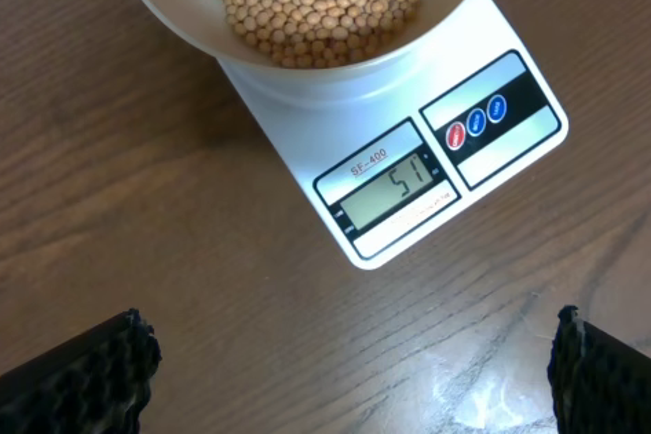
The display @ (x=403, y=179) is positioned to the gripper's right.
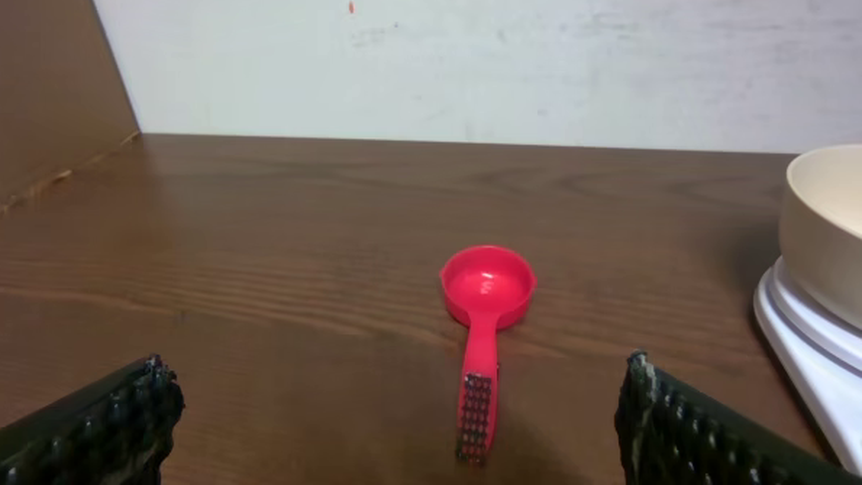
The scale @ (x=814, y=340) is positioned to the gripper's right.
